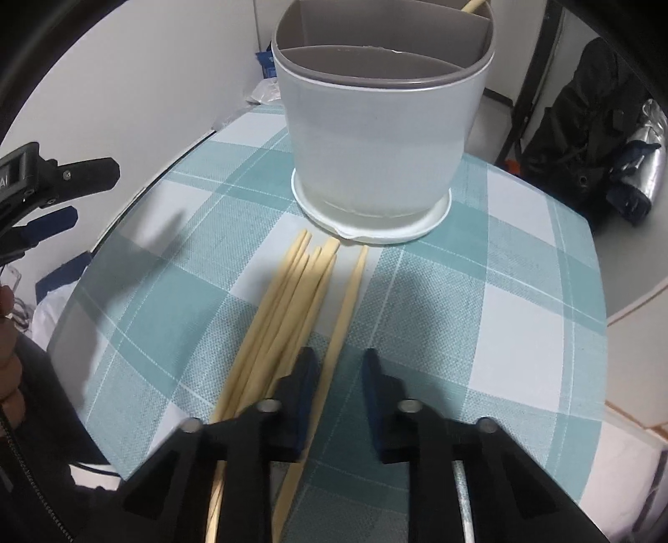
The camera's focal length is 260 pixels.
Query: Which is at a greater distance from the camera, the spot at pixel <121, 273> or the spot at pixel <231, 157>? Answer in a sentence.
Result: The spot at pixel <231, 157> is the more distant one.
Query: How far from the camera would you say the spot at pixel <425, 196> is? [cm] Round it. Tell me briefly.
Result: Maybe 13 centimeters.
Query: distance camera the spot at pixel <236, 368>
[cm] Round it. Tell me briefly.
Result: About 12 centimeters from the camera.
Query: Which is at less depth: the spot at pixel <225, 206> or the spot at pixel <405, 382>? Answer in a sentence.
Result: That's the spot at pixel <405, 382>.
